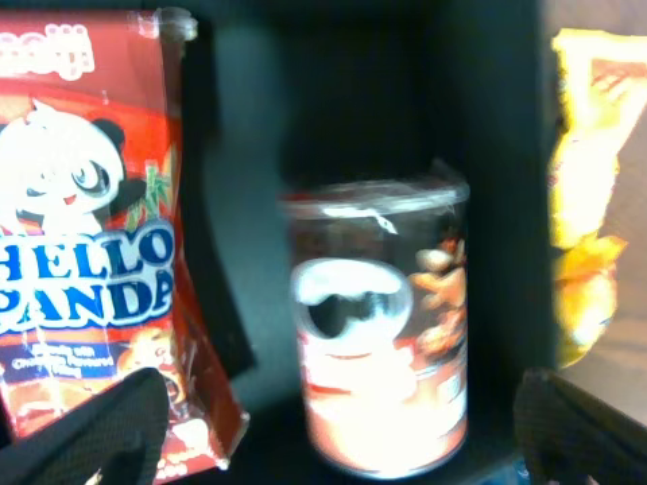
distance from camera to the red Hello Panda packet at pixel x=62, y=256? Use a full sentence. The red Hello Panda packet at pixel x=62, y=256 sits 12.0 centimeters from the camera.
Kindly provide the distance between the red Hello Panda packet at pixel x=62, y=256 and point x=4, y=416. Use a full sentence. The red Hello Panda packet at pixel x=62, y=256 and point x=4, y=416 sit about 5.5 centimeters from each other.
Give me the range from the camera to point x=4, y=416. Tell me briefly. Point x=4, y=416 has a depth from the camera of 13.2 centimeters.
Is point x=15, y=120 nearer than 5 centimeters to the camera or not? Write 1 for yes and 0 for no. 0
camera to point x=272, y=344 distance pls
Tell me briefly. The z-distance from the camera to point x=272, y=344 is 20.9 centimeters.
Looking at this photo, what's the depth of point x=568, y=120? Tell me briefly. The distance from the camera to point x=568, y=120 is 23.9 centimeters.
Which is farther from the spot the photo was taken from, point x=77, y=100 or point x=479, y=403? Use a full sentence. Of point x=77, y=100 and point x=479, y=403, the more remote from the camera is point x=479, y=403.
Straight-line distance, point x=568, y=120 to point x=99, y=426? Tell me briefly. Straight-line distance, point x=568, y=120 to point x=99, y=426: 26.0 centimeters.
